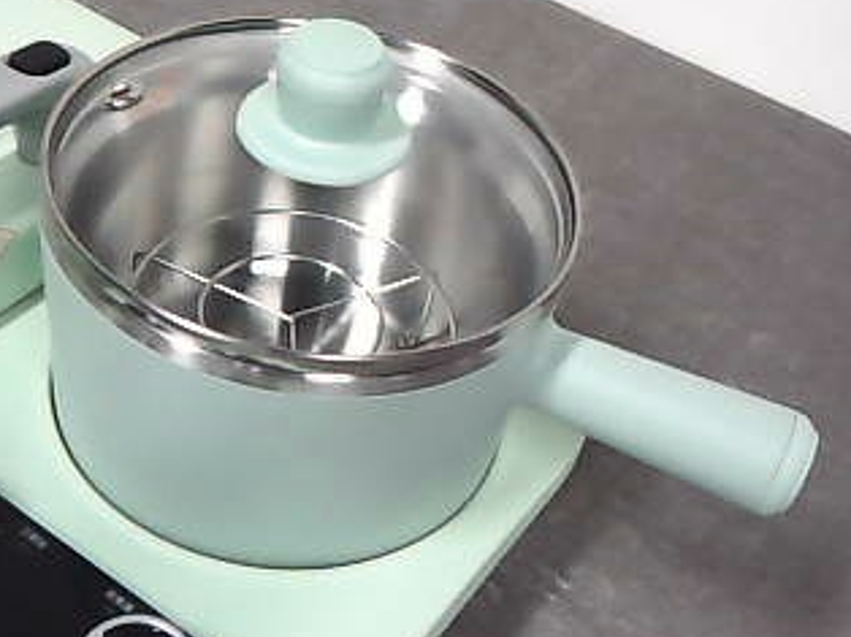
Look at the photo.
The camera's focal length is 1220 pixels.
(1) Give me the longest visible dimension of the lid at (x=394, y=199).
Solution: 0.150 metres
(2) What depth would a depth sensor at the camera report for the lid at (x=394, y=199)?
Solution: 0.402 metres
